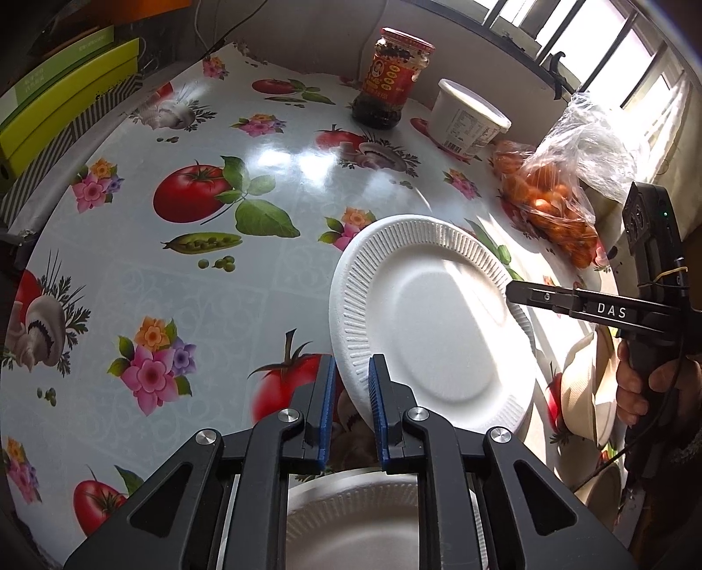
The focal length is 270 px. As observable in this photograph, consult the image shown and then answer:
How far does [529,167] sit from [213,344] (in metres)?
0.407

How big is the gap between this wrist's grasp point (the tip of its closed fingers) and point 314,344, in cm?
3.4

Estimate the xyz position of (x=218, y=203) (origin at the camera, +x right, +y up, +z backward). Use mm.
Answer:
(-100, 70, -182)

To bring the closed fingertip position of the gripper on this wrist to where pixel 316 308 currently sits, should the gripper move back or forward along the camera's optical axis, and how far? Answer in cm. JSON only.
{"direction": "forward", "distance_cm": 3.8}

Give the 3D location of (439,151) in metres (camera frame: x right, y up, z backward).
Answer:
(0.128, 0.202, -0.326)

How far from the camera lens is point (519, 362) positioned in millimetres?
178

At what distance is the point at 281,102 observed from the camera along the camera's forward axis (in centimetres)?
27.9

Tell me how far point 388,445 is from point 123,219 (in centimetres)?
23.0

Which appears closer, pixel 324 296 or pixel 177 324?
pixel 177 324

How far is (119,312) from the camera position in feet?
0.413

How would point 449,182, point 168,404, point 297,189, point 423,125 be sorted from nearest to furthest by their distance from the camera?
point 168,404, point 297,189, point 449,182, point 423,125

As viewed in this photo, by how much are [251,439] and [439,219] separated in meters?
0.242

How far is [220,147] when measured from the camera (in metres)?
0.210

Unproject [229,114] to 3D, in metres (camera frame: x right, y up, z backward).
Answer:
(-0.139, 0.210, -0.240)

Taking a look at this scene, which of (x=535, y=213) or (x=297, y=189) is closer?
(x=297, y=189)

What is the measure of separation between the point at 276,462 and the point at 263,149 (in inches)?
9.97

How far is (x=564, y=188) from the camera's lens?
298mm

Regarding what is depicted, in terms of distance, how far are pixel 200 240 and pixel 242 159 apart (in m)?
0.097

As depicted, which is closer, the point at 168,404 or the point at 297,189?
the point at 168,404

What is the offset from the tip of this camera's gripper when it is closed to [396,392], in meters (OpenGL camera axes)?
(0.018, -0.001, 0.036)

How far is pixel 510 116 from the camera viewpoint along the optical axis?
0.420 meters

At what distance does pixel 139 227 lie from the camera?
153mm

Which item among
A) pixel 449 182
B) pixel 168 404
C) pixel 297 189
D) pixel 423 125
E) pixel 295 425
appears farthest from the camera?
pixel 423 125

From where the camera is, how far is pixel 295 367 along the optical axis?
0.488 feet

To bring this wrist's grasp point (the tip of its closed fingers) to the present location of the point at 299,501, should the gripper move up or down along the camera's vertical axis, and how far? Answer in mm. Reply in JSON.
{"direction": "down", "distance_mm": 62}

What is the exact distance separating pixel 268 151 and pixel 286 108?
0.108 meters

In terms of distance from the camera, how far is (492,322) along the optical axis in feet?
0.627
